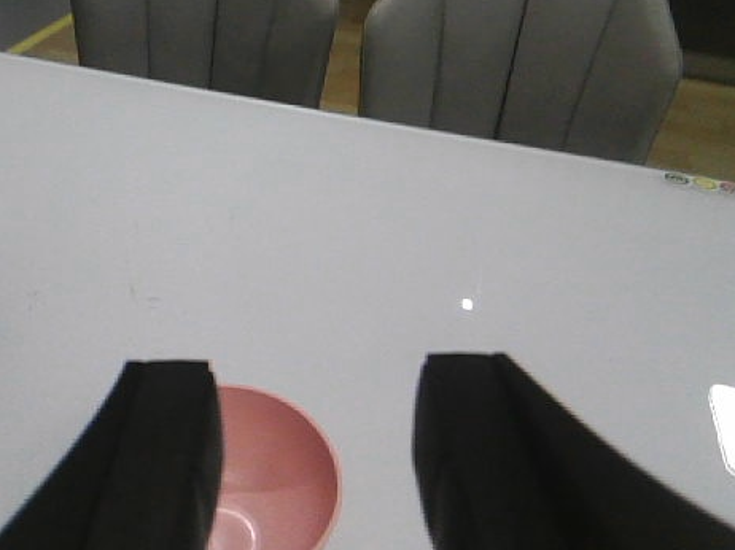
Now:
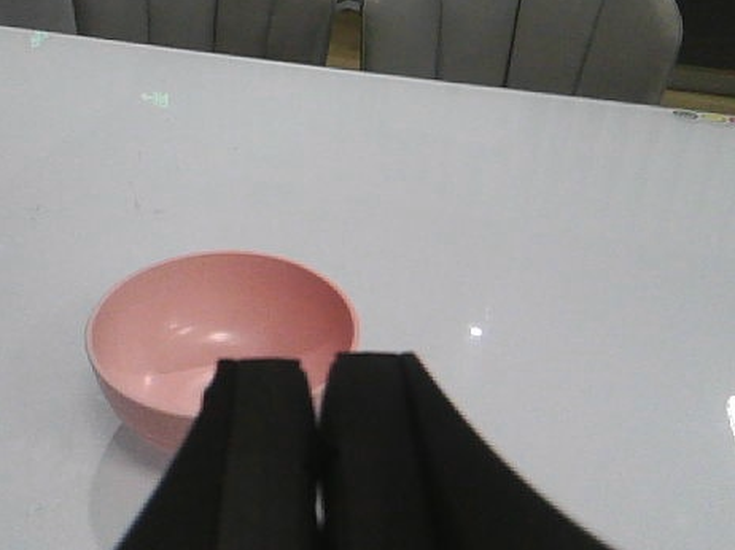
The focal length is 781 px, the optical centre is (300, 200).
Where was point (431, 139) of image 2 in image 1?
[424, 207]
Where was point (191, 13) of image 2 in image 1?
[191, 21]
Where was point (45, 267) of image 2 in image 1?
[41, 370]
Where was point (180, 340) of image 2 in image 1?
hidden
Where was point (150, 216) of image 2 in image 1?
[144, 305]
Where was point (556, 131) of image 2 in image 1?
[547, 198]
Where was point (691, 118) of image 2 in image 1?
[682, 183]
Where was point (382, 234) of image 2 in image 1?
[370, 330]
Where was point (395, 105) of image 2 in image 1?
[390, 162]
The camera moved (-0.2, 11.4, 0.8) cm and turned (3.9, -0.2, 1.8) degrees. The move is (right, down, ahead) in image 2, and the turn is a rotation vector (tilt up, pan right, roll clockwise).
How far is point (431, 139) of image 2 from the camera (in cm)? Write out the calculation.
In image 1: (424, 207)
Lens distortion: small
Corrected for the turn = (424, 207) rotated by (-3.9, 0.2, -1.8) degrees = (428, 256)
Disparity in y = 256 - 139 = 117 px
Pixels from centre = 256 - 200 = 56 px
Depth = (focal length × move down - pixels from centre × move ahead) / disparity = (781 × 11.4 - 56 × 0.8) / 117 = (8903.4 - 44.8) / 117 = 8858.6 / 117 = 75.7 cm
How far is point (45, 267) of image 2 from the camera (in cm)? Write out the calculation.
In image 1: (41, 370)
Lens distortion: small
Corrected for the turn = (41, 370) rotated by (-3.9, 0.2, -1.8) degrees = (46, 435)
Disparity in y = 435 - 267 = 168 px
Pixels from centre = 435 - 200 = 235 px
Depth = (focal length × move down - pixels from centre × move ahead) / disparity = (781 × 11.4 - 235 × 0.8) / 168 = (8903.4 - 188) / 168 = 8715.4 / 168 = 51.9 cm
